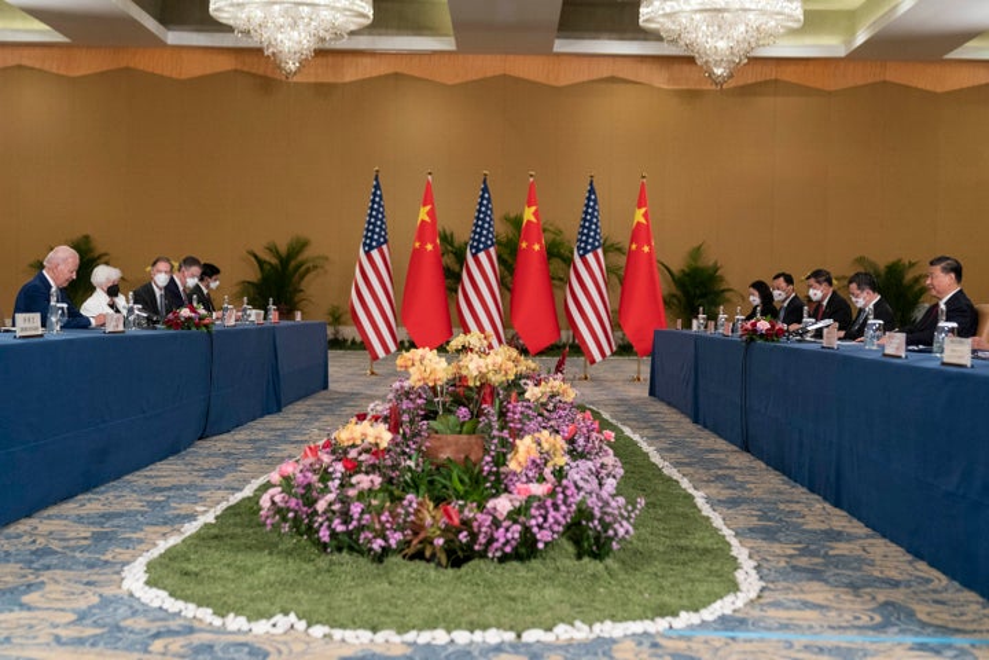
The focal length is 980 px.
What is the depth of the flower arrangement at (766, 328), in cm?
631.2
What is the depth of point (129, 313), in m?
6.441
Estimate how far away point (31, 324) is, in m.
4.541
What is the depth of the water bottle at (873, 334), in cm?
535.2
